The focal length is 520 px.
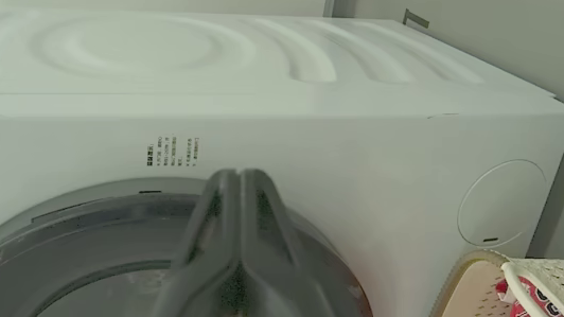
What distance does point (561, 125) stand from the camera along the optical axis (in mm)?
532

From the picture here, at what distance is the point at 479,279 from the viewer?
0.552 metres

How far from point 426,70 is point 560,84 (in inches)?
5.67

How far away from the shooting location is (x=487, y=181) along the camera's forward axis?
540mm

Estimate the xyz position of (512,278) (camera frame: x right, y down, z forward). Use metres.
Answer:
(0.196, 0.103, 0.462)

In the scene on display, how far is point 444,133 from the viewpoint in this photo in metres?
0.505

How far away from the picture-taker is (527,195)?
56.0cm

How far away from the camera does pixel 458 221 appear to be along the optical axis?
0.554 metres

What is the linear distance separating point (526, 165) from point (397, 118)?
0.514 ft

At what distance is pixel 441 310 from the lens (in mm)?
592

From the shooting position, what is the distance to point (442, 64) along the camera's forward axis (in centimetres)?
62.4

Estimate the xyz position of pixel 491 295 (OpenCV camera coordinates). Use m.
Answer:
(0.219, 0.144, 0.563)

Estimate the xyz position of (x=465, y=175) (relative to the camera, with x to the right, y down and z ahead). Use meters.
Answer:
(0.180, 0.017, 0.532)

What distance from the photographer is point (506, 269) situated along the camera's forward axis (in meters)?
0.471
